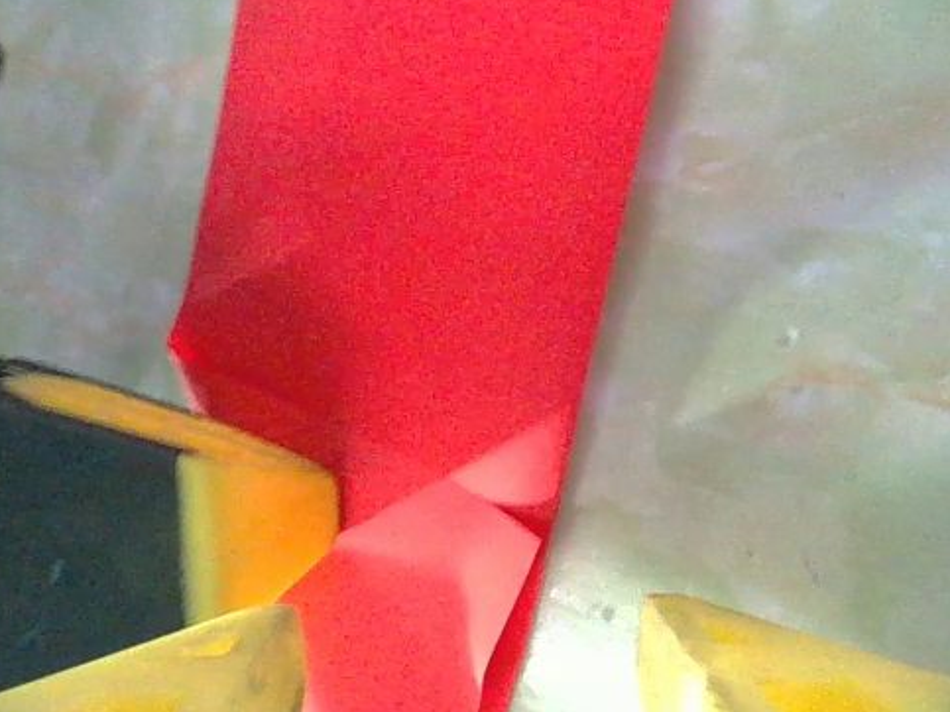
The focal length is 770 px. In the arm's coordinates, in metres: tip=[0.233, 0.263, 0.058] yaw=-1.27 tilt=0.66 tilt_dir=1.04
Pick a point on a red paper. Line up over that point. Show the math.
Red paper: pixel (439, 79)
Where the gripper would land: (593, 552)
Gap right in the image ≈ -0.026 m
Gap up in the image ≈ 0.088 m
Image right, in the arm's axes = (cos(yaw), sin(yaw)) = (cos(-1.27), sin(-1.27)) = (0.296, -0.955)
Image up, in the arm's axes = (-sin(yaw), cos(yaw)) = (0.955, 0.296)
Move = gap right * image right + gap up * image up = -0.026 * (0.296, -0.955) + 0.088 * (0.955, 0.296) = (0.076, 0.051) m
Goal = tip + move = (0.233, 0.263) + (0.076, 0.051) = (0.309, 0.314) m
Length of the move = sqrt(0.076^2 + 0.051^2) = 0.092 m
Lined up to begin with (within 0.02 m)? 0.092 >= 0.02, so no
